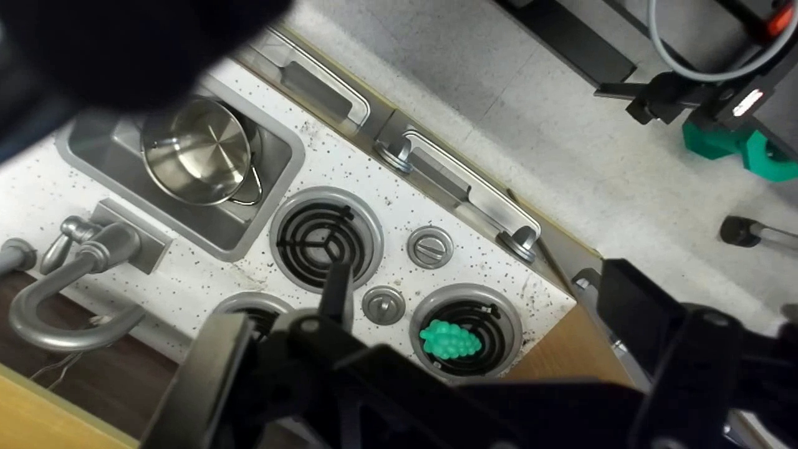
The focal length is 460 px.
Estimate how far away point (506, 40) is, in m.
0.98
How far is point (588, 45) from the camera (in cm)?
94.5
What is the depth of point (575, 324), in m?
0.53
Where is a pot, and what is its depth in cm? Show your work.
Position in the image: (197, 152)
Edge pixels: (149, 174), (245, 133)
Size in pixels = √((245 − 149)² + (174 − 133)²) = 104 px
Physical size ≈ 12.8 cm
Depth = focal length × physical size / size in pixels = 460 × 12.8 / 104 = 56.6 cm
